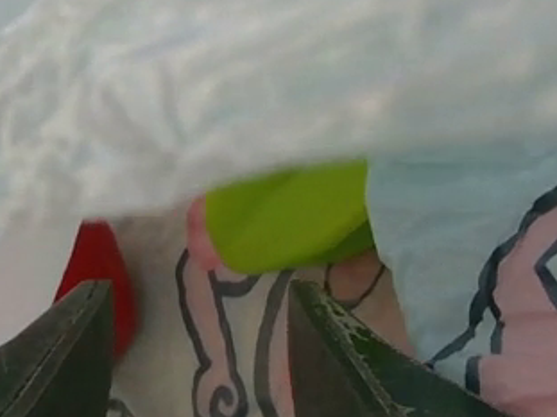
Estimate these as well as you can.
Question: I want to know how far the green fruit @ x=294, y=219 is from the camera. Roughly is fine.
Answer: 7 inches.

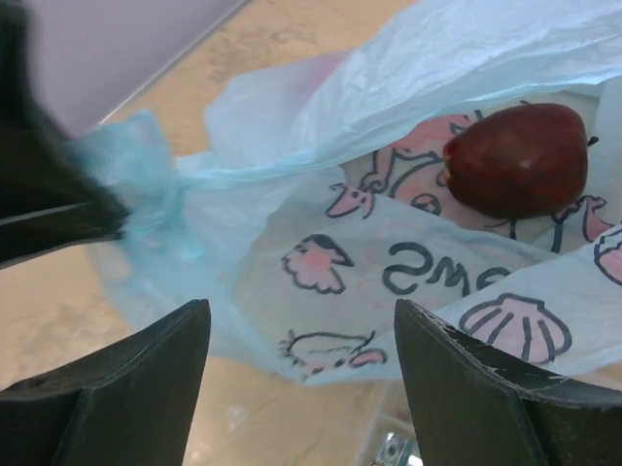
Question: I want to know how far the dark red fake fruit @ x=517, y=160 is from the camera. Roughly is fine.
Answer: 10 inches.

